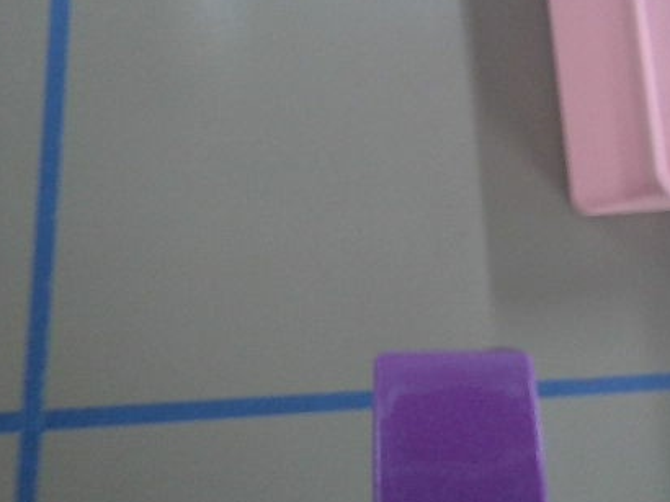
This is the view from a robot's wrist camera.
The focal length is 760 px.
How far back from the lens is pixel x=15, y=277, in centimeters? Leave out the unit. 41.5
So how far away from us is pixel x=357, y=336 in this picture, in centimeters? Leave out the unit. 44.6
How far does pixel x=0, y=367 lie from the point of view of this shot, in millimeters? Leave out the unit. 407
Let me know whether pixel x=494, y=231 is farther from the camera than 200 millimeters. yes
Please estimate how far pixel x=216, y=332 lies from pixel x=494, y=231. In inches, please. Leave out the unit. 7.1
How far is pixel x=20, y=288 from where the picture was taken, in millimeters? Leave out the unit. 415
